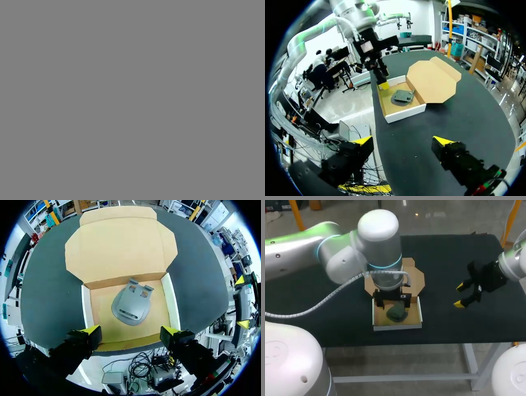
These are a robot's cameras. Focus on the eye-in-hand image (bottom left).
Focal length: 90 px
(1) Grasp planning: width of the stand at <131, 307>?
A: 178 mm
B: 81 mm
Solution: B: 81 mm
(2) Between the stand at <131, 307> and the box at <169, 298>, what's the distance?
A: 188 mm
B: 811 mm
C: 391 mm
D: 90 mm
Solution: D: 90 mm
